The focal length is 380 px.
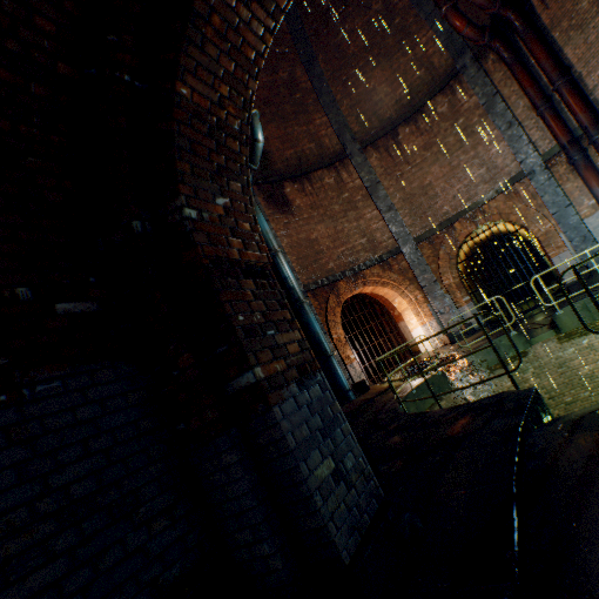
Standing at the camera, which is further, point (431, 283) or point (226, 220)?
point (431, 283)

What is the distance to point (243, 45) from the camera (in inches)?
113

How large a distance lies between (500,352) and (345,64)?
13.9m

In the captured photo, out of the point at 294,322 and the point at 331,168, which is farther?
the point at 331,168

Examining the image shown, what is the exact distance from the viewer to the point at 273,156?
54.8 feet

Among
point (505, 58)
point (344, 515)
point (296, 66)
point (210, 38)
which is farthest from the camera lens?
point (296, 66)

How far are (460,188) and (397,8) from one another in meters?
7.66

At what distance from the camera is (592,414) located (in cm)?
368

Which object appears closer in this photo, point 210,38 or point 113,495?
point 113,495

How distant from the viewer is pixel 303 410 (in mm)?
2581

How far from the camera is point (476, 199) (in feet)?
49.4

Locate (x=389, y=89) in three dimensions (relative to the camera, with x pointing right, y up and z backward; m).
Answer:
(4.00, 9.15, -16.61)

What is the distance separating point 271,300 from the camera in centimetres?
302

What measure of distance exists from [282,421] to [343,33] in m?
18.7

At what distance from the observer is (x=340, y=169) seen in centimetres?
1701

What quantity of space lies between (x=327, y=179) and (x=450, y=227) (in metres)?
5.77

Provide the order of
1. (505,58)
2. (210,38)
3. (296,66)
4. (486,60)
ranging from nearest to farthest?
(210,38) → (505,58) → (486,60) → (296,66)

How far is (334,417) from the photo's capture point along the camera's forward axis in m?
2.86

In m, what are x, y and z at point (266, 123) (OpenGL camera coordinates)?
(-1.39, 7.59, -16.85)

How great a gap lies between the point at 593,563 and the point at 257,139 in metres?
13.9

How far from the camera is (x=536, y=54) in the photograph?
1211 centimetres

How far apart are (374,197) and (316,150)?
3.44m

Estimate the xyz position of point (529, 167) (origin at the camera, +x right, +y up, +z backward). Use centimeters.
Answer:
(855, 487, -1355)
